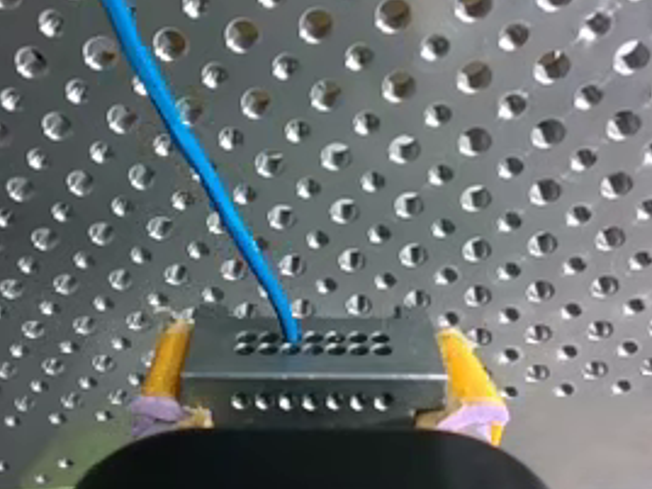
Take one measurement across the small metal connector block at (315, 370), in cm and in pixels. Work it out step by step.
True size: about 4.0 cm
Endpoints: (187, 366), (447, 376)
Size in the image = sqrt((447 - 187)^2 + (376 - 366)^2) = 260 px
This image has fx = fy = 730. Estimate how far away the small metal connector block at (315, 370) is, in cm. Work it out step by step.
Depth = focal length * true size / size in the image = 730 * 4.0 / 260 = 11.2 cm
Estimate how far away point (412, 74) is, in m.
0.199
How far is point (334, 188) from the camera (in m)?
0.223
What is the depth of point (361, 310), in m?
0.255
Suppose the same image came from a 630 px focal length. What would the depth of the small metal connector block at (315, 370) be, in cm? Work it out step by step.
Depth = focal length * true size / size in the image = 630 * 4.0 / 260 = 9.7 cm
